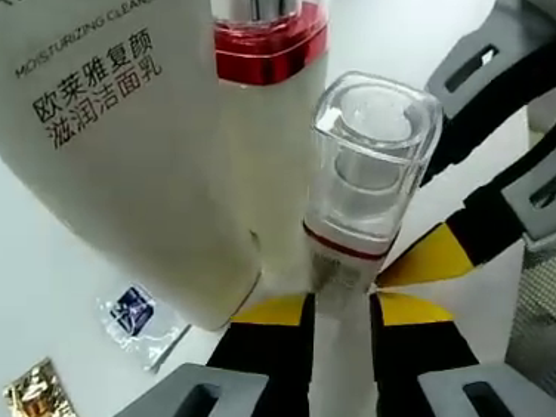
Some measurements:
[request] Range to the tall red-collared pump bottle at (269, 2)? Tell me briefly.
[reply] Its depth is about 6.5 centimetres.
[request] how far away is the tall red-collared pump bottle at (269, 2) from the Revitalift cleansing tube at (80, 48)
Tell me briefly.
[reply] roughly 5.0 centimetres
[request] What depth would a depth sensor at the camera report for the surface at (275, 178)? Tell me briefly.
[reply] Looks like 10.1 centimetres.
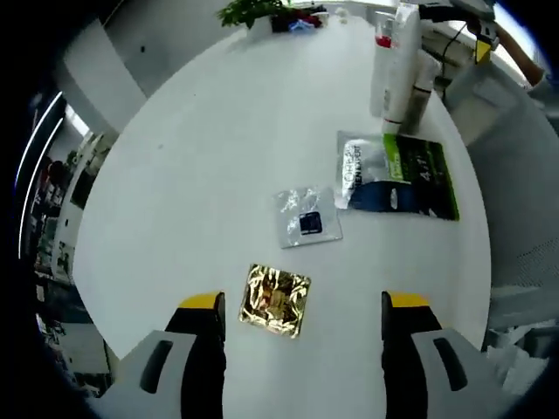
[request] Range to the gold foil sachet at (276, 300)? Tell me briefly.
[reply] Its depth is about 16.5 centimetres.
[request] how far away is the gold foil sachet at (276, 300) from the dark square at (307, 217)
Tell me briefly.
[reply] roughly 9.0 centimetres
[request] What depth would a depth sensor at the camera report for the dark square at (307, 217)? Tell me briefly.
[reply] Looks like 19.2 centimetres.
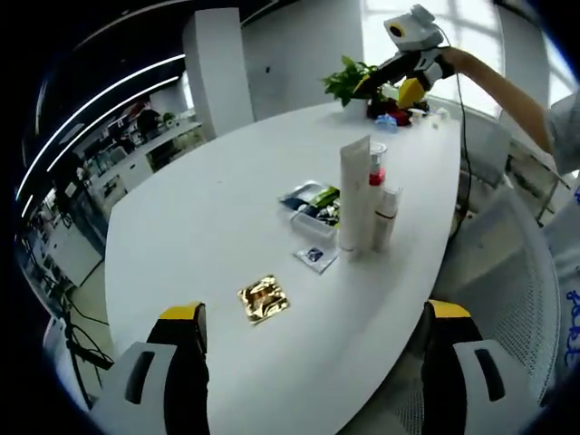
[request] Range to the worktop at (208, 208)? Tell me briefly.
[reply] Its depth is about 43.7 centimetres.
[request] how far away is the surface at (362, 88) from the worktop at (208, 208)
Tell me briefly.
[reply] roughly 43.3 centimetres
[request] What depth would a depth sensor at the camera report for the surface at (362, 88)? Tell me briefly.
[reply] Looks like 26.3 centimetres.
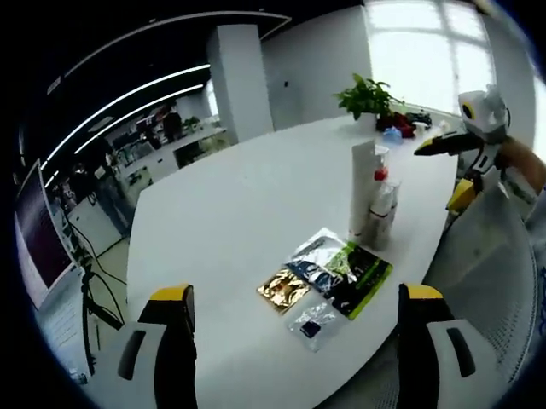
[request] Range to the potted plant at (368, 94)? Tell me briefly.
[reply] Its depth is about 83.5 centimetres.
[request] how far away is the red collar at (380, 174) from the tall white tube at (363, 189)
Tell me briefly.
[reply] roughly 5.4 centimetres
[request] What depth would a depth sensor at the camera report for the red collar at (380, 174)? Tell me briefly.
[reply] Looks like 26.0 centimetres.
